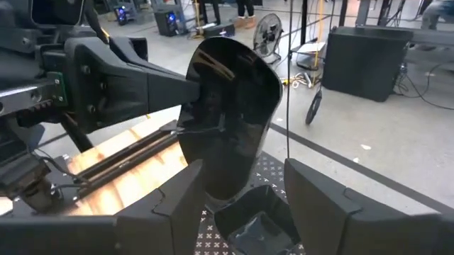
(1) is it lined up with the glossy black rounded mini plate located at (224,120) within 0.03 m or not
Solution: yes
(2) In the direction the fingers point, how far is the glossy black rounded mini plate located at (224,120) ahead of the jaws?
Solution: Approximately 54 mm.
